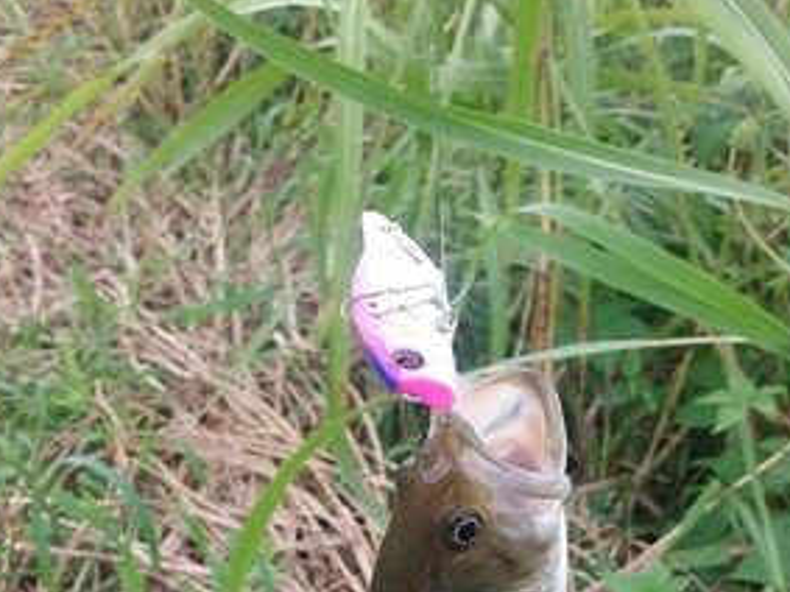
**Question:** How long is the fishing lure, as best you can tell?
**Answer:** About 2.5 inches, I think.

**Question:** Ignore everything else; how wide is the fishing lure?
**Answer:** Somewhere near 1.2 inches.

